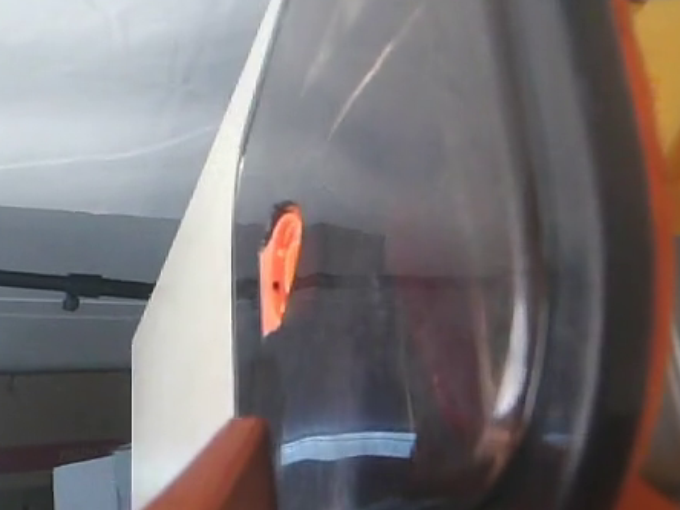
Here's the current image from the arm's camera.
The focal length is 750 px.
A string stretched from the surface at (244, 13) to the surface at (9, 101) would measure 0.23 meters.
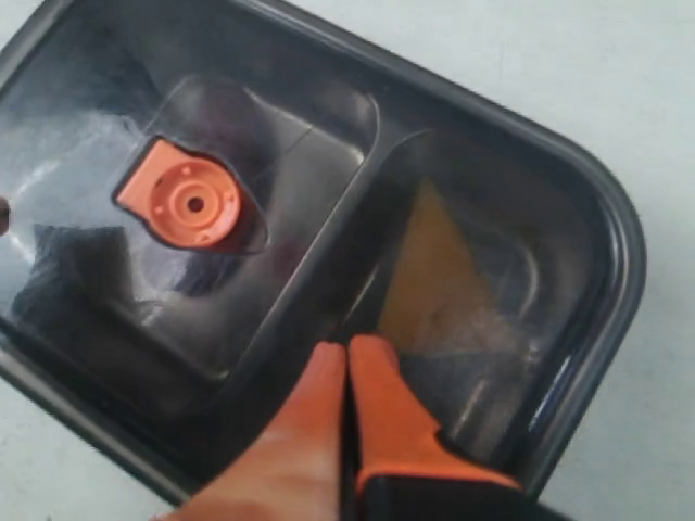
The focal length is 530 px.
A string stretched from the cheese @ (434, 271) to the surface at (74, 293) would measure 0.15 meters.
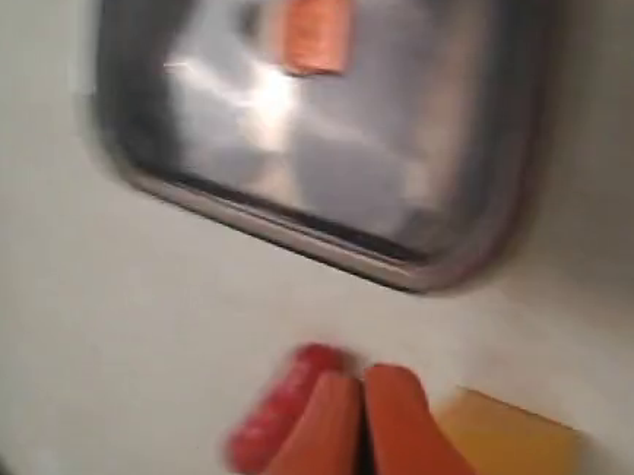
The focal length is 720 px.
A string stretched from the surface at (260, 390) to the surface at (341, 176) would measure 0.14 meters.
